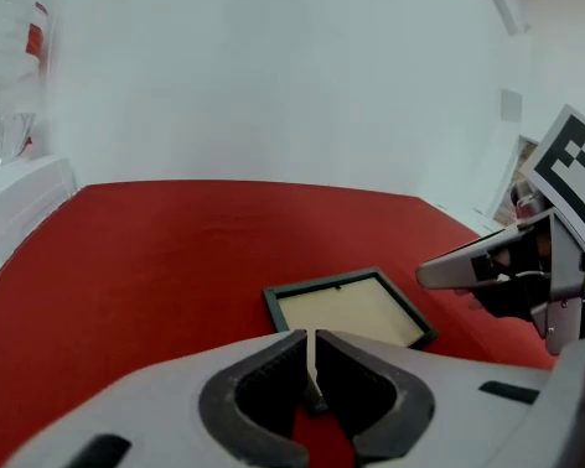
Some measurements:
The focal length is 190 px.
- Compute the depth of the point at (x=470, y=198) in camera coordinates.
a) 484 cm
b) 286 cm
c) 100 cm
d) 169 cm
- c
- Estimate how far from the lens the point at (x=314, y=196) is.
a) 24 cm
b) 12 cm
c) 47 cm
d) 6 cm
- c
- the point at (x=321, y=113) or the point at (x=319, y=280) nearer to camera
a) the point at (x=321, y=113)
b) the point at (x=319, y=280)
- b
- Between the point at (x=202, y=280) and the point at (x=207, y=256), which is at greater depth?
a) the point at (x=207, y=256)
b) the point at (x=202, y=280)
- a
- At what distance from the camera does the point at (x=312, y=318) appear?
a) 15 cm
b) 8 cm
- a
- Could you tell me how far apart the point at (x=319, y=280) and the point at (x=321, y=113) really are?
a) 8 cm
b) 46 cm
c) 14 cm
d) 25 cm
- b
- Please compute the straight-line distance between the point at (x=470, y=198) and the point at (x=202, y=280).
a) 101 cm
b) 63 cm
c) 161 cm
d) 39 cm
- c
